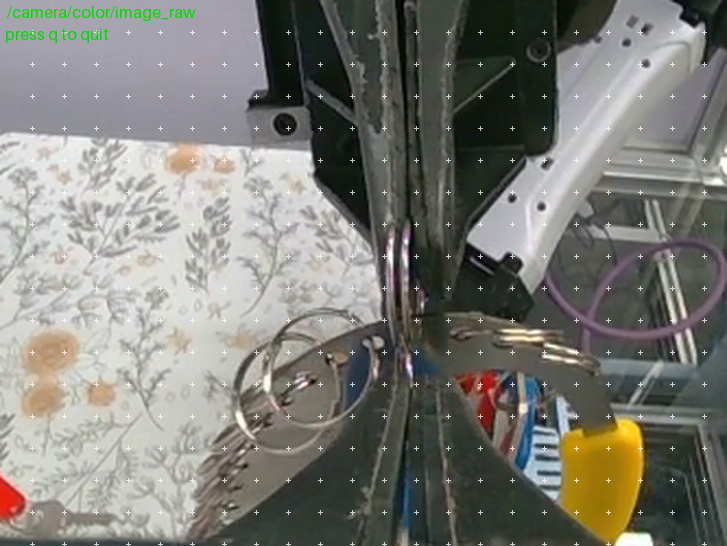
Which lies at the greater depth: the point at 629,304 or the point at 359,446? The point at 629,304 is more distant.
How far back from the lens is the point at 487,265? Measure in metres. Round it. The point at 487,265 sits about 0.50 meters away.
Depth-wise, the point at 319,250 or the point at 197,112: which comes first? Closer: the point at 319,250
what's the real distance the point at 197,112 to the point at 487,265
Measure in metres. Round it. About 0.43 meters apart.
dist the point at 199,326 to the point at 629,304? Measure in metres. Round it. approx 0.35 meters
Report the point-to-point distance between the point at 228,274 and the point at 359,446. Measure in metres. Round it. roughly 0.59 meters
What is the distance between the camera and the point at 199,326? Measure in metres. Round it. 0.65 meters, roughly.
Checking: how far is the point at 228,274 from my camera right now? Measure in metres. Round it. Around 0.69 meters.
